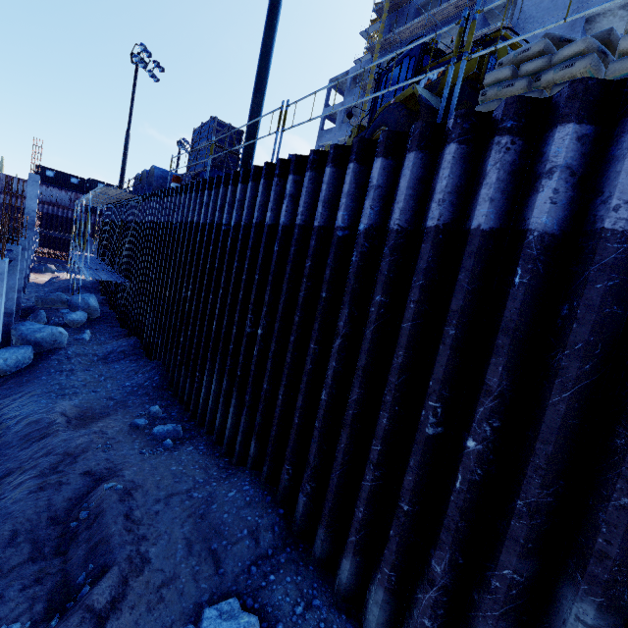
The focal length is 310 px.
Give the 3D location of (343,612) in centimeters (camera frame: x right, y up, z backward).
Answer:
(37, -366, -385)

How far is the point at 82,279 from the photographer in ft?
78.3

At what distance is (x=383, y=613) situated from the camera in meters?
3.55

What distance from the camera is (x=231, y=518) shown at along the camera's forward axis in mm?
4762

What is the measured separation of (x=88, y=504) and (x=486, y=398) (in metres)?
6.00

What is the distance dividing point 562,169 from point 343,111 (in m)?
44.8

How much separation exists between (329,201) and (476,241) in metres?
2.46

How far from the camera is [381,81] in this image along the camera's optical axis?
9.15 meters

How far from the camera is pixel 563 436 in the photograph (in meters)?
2.49

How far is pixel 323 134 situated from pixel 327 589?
1875 inches

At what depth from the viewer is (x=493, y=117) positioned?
3.19m

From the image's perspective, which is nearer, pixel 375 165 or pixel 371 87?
pixel 375 165

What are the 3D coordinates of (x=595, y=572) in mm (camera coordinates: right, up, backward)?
(2028, -1866, -2266)

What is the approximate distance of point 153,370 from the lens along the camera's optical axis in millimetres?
9977

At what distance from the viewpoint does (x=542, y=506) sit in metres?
2.56

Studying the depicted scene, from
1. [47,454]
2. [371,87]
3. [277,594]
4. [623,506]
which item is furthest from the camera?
[371,87]

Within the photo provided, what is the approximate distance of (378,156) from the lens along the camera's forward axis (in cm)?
411

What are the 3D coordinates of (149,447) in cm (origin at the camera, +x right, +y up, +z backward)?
(-346, -282, -661)

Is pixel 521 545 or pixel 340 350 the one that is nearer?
pixel 521 545

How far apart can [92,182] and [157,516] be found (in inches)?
2239

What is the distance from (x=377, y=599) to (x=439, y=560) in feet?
3.53

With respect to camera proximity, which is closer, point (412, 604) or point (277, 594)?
point (412, 604)

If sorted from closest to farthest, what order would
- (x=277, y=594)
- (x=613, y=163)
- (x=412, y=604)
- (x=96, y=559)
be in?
(x=613, y=163) → (x=412, y=604) → (x=277, y=594) → (x=96, y=559)
